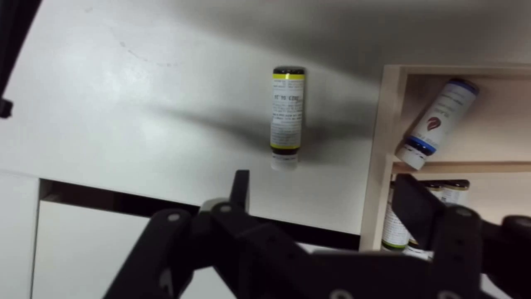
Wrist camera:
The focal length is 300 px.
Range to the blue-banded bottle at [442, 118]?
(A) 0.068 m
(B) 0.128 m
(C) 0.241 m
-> (C) 0.241 m
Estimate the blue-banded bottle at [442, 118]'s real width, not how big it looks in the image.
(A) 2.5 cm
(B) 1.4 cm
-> (A) 2.5 cm
